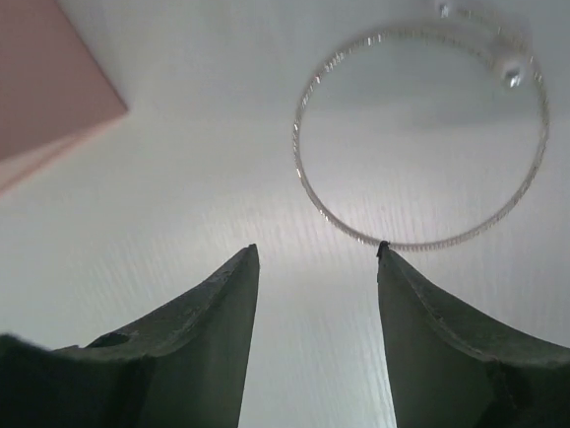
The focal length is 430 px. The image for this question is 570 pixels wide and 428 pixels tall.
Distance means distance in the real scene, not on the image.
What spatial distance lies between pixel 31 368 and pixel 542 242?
0.21 metres

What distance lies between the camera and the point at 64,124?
0.18 metres

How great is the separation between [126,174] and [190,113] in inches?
2.11

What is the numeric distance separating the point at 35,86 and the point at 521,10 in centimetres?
19.3

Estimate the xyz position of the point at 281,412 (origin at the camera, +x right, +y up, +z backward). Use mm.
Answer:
(-2, -133, -287)

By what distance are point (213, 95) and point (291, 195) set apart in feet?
0.20

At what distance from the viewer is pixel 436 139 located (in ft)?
0.60

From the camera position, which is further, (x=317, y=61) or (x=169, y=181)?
(x=169, y=181)

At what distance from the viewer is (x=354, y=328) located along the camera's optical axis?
0.789ft

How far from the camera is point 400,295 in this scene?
10.2 cm

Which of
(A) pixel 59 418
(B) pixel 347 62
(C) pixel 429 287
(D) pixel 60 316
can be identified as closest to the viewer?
(A) pixel 59 418

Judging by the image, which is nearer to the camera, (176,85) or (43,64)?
(43,64)

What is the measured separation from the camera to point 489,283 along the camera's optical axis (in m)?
0.21

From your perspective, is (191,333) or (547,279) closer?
(191,333)

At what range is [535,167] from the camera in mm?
176

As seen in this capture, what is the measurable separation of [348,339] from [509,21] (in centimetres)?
17.9

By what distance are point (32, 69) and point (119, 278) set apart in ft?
0.44

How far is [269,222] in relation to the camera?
0.22m

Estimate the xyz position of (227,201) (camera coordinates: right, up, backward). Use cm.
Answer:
(-2.9, 0.7, -22.5)

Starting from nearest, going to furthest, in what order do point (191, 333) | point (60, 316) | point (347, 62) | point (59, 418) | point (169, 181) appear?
point (59, 418)
point (191, 333)
point (347, 62)
point (169, 181)
point (60, 316)

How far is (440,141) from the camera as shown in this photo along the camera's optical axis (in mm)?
183

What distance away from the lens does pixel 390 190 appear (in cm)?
19.9

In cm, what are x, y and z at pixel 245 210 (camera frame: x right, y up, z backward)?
(-2.0, 0.2, -22.5)
